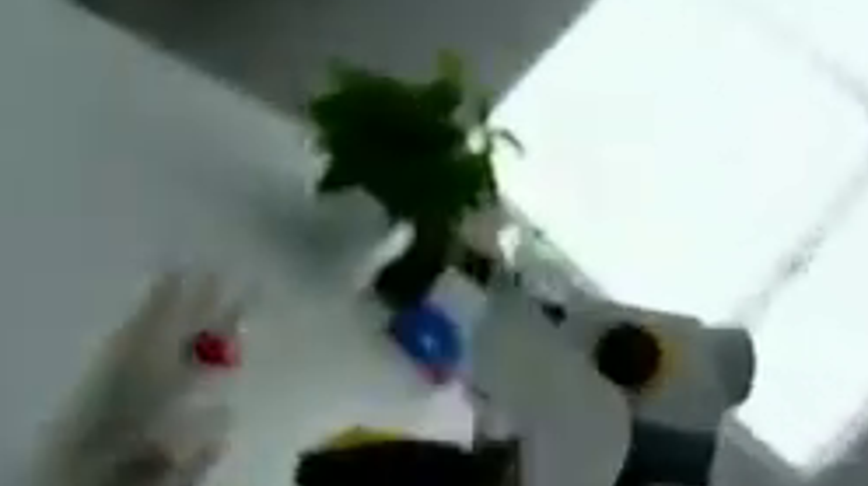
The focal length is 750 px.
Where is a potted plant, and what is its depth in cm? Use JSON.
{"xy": [411, 145], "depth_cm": 115.5}
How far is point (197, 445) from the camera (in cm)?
38.5
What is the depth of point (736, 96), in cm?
244.7
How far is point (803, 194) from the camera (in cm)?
231.6
